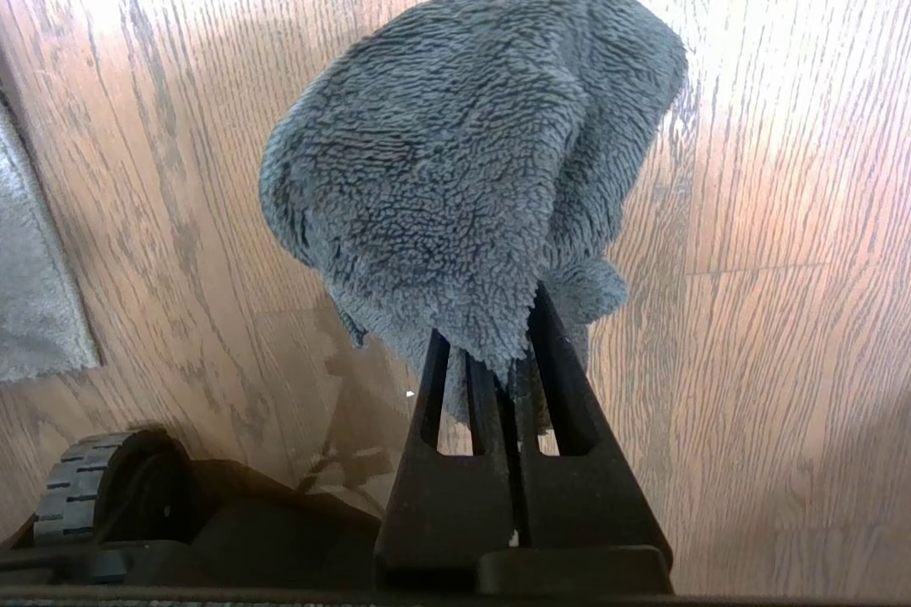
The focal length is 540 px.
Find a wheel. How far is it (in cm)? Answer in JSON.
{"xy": [114, 498], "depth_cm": 44.6}
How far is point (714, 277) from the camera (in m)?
0.465
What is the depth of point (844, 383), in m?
0.512
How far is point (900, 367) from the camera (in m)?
0.509
